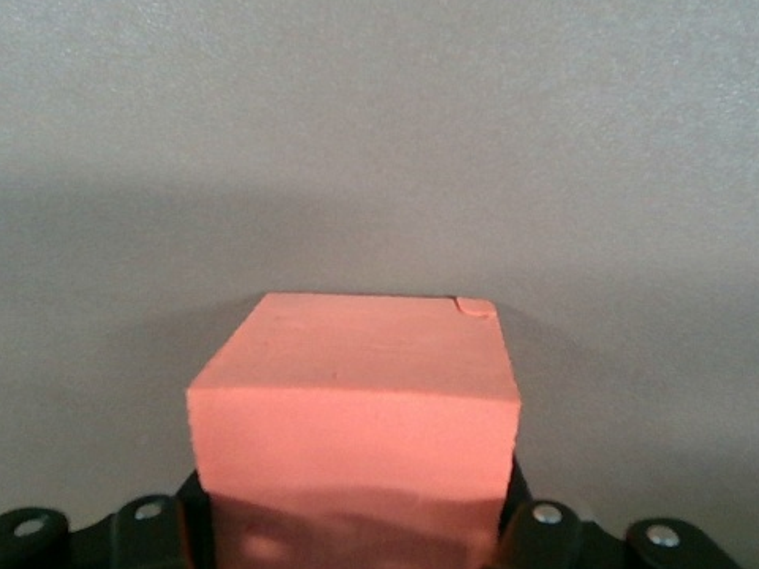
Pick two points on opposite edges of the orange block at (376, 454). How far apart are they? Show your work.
True span ~ 5.9 cm
Opposite edges: (195, 454), (511, 454)
Span in the image = 511 - 195 = 316 px
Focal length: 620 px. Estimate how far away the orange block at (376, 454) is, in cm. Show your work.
Distance from the camera = focal length * true span / span in the image = 620 * 5.9 / 316 = 11.6 cm
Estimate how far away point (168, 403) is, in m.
0.178
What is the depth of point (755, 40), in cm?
15.8
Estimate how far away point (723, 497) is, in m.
0.178
